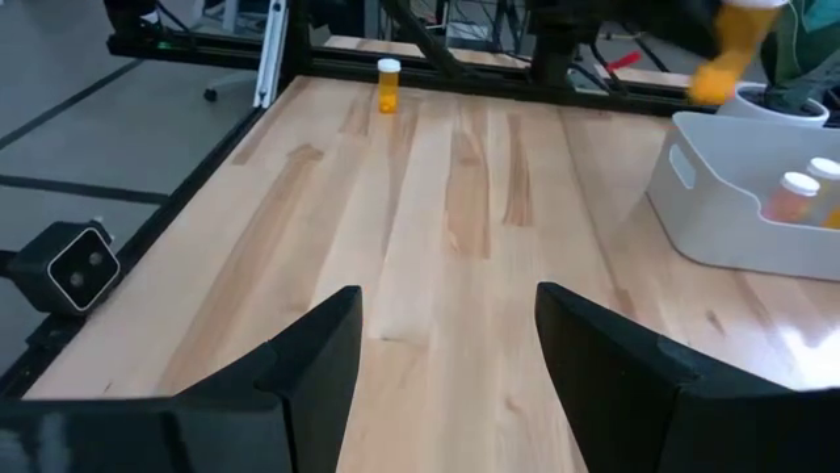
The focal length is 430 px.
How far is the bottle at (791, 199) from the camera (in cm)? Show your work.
Real size ≈ 3.0 cm
Opposite edges: (777, 190), (808, 210)
Size in the image = √((808 - 777)² + (210 - 190)²) = 37 px
Distance from the camera = focal length × real size / size in the image = 430 × 3.0 / 37 = 34.9 cm
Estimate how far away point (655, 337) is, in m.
0.07
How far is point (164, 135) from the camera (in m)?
1.93
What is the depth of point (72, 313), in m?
0.27
